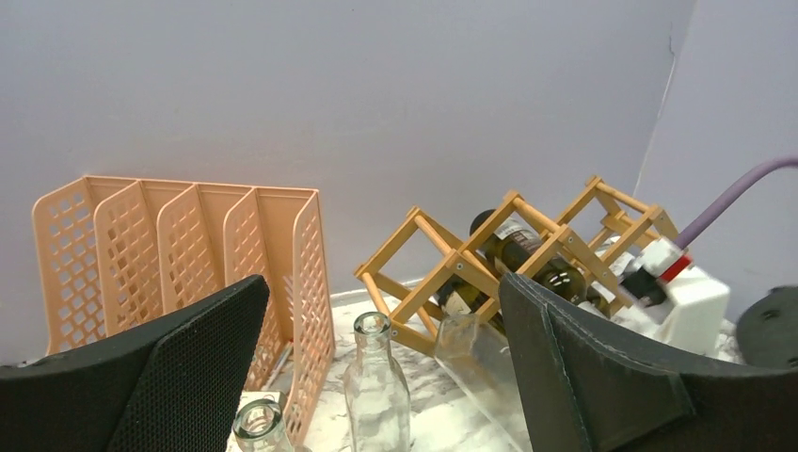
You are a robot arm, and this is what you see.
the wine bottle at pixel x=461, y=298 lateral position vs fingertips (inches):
right 4
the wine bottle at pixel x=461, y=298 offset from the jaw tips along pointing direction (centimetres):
21
